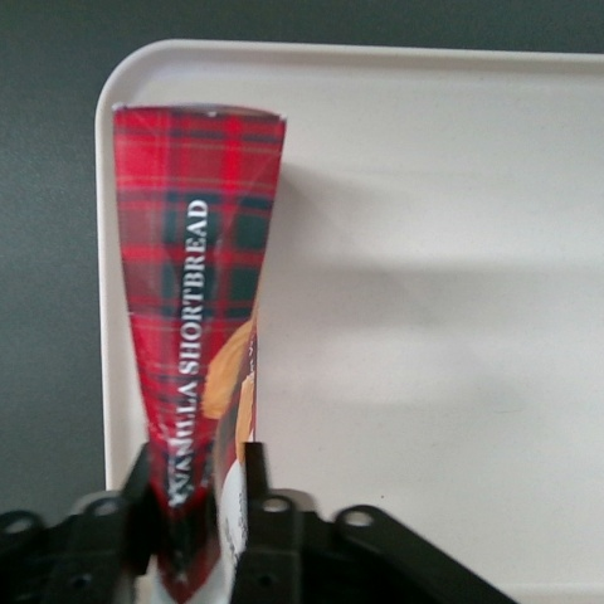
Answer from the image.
Up-down offset from the TCP line to the red cookie box at (193,288), per the wrist camera? (Unit: cm) Format: JSON Use signs: + is up. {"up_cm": 6.4}
